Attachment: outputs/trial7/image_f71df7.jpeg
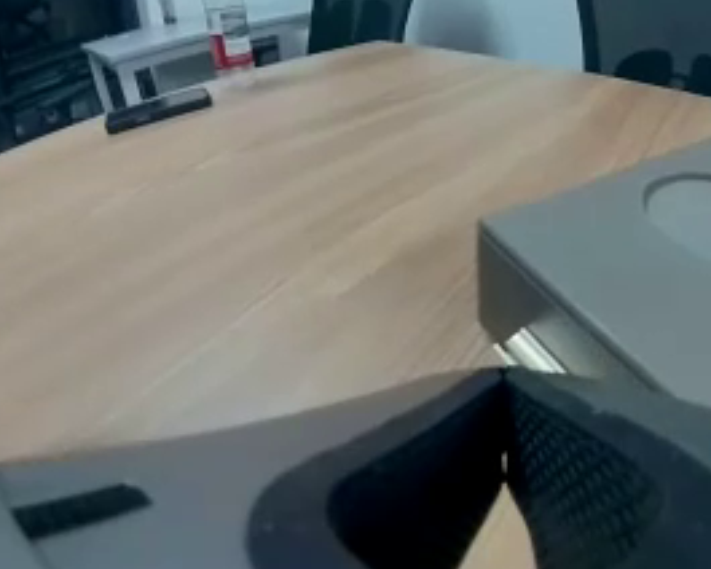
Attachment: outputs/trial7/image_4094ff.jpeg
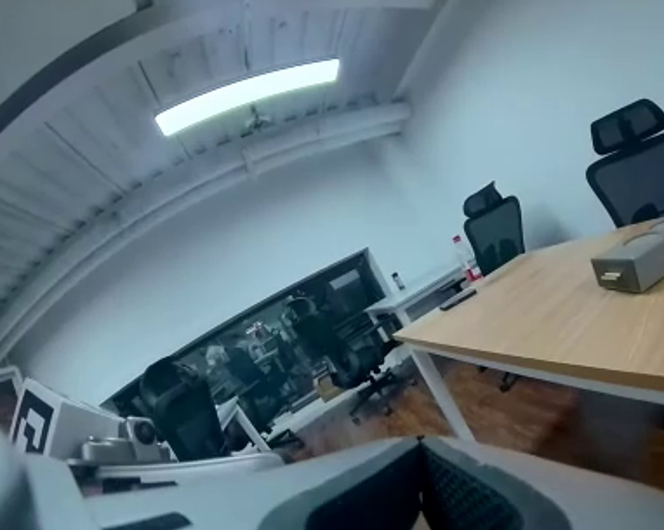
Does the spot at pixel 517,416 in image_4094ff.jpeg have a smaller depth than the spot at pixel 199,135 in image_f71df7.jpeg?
no
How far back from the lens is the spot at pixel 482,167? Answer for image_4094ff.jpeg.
197.8cm
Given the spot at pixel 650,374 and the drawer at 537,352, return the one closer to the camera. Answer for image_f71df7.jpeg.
the spot at pixel 650,374
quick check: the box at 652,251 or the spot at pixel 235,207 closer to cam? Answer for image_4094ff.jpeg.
the box at 652,251
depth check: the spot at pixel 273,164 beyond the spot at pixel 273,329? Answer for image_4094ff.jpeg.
no
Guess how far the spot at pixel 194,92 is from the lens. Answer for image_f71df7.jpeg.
60.0cm
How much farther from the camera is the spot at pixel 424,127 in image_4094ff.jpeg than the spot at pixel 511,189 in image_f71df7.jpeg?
218.8cm
